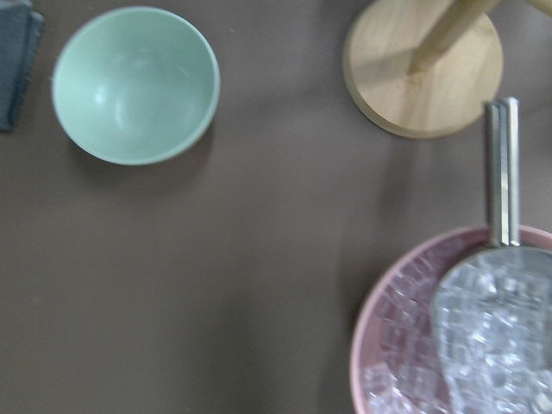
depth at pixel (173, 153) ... 0.319 meters
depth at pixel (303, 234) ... 0.371 meters
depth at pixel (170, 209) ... 0.372 meters
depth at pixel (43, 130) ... 0.378 meters
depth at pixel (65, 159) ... 0.375 meters
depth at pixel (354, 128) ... 0.380 meters
